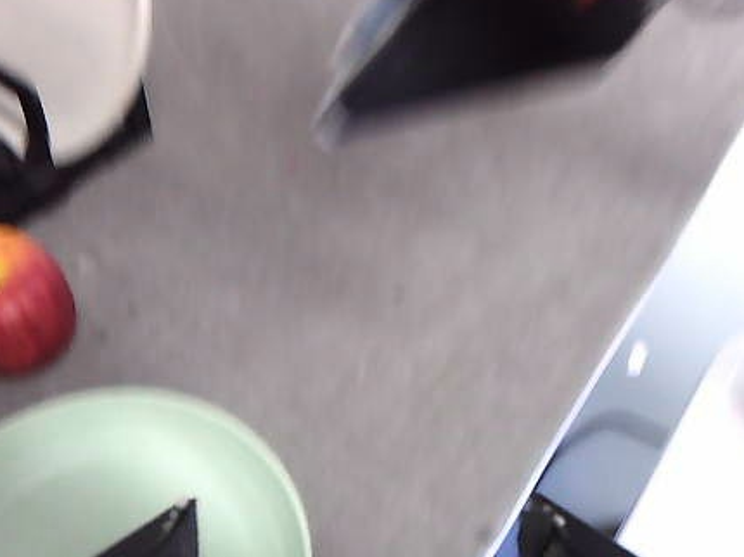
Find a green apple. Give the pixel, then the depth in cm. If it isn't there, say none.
none
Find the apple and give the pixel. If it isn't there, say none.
<0, 300>
